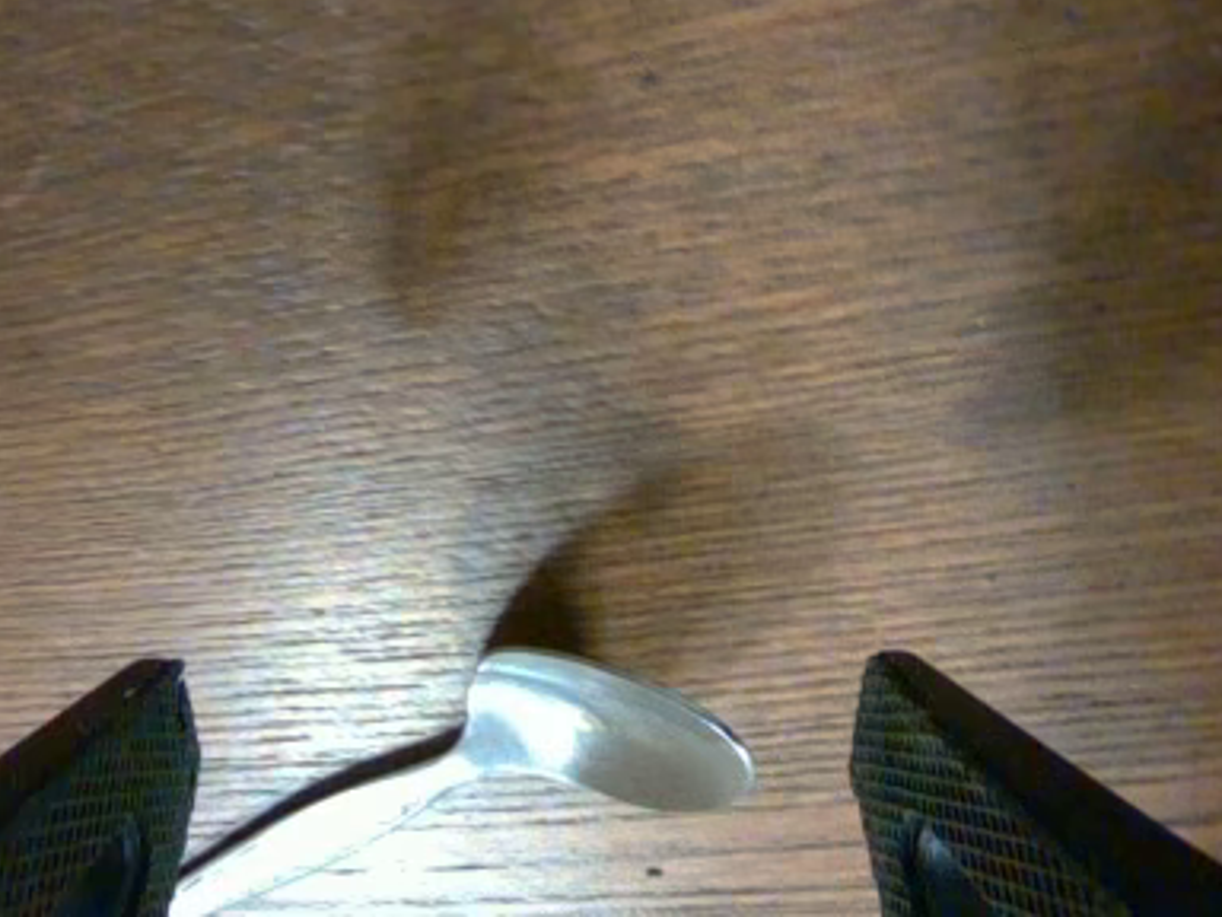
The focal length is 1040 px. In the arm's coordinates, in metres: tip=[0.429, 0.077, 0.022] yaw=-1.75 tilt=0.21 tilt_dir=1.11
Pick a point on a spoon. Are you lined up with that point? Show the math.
Spoon: pixel (568, 724)
Spot straight below the gripper: (571, 542)
Gap right in the picture ≈ 0.002 m
Gap up in the picture ≈ -0.022 m
Picture right, in the arm's axes = (cos(yaw), sin(yaw)) = (cos(-1.75), sin(-1.75)) = (-0.178, -0.984)
Picture up, in the arm's axes = (-sin(yaw), cos(yaw)) = (0.984, -0.178)
Move = gap right × picture right + gap up × picture up = 0.002 × (-0.178, -0.984) + (-0.022) × (0.984, -0.178) = (-0.022, 0.002) m
Goal = tip + move = (0.429, 0.077) + (-0.022, 0.002) = (0.407, 0.079) m
Length of the move = √((-0.022)² + 0.002²) = 0.022 m
Lined up (within 0.02 m)? 0.022 ≥ 0.02, so no
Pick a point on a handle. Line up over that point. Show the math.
Handle: pixel (332, 826)
Spot straight below the gripper: (571, 542)
Gap right in the picture ≈ -0.033 m
Gap up in the picture ≈ -0.054 m
Picture right, in the arm's axes = (cos(yaw), sin(yaw)) = (cos(-1.75), sin(-1.75)) = (-0.178, -0.984)
Picture up, in the arm's axes = (-sin(yaw), cos(yaw)) = (0.984, -0.178)
Move = gap right × picture right + gap up × picture up = -0.033 × (-0.178, -0.984) + (-0.054) × (0.984, -0.178) = (-0.047, 0.042) m
Goal = tip + move = (0.429, 0.077) + (-0.047, 0.042) = (0.382, 0.119) m
Length of the move = √((-0.047)² + 0.042²) = 0.063 m
Already lined up (within 0.02 m)? 0.063 ≥ 0.02, so no
